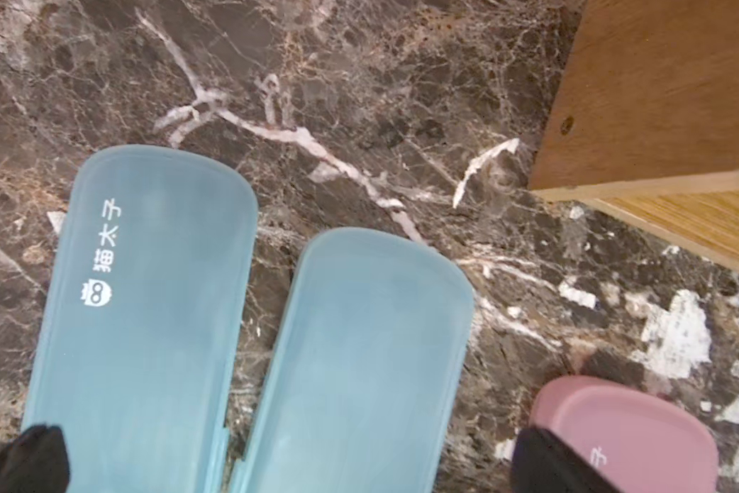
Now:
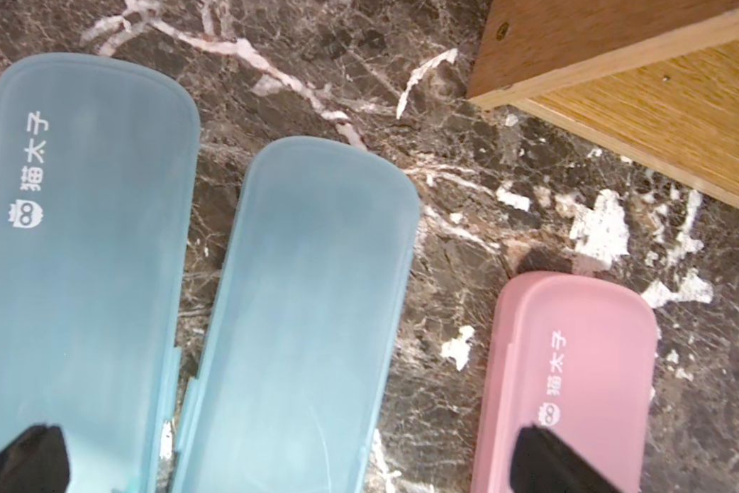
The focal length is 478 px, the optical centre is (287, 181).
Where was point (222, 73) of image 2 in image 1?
[281, 160]
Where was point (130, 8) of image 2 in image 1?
[200, 98]
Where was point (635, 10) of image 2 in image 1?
[707, 136]
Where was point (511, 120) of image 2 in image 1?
[576, 213]
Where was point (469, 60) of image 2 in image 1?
[531, 150]
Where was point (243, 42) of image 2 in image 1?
[303, 130]
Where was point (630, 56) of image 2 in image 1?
[702, 182]
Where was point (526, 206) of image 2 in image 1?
[592, 303]
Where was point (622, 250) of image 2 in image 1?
[703, 357]
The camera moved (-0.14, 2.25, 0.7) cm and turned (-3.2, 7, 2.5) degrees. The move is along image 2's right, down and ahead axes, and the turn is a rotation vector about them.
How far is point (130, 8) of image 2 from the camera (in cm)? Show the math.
Same point in image 1: (200, 98)
Lens distortion: small, but non-square pixels can throw off triangulation
Depth by eye ≈ 19.4 cm
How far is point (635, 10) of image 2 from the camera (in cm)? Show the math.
Same point in image 1: (707, 136)
Lens distortion: small, but non-square pixels can throw off triangulation
Depth by eye ≈ 14.1 cm
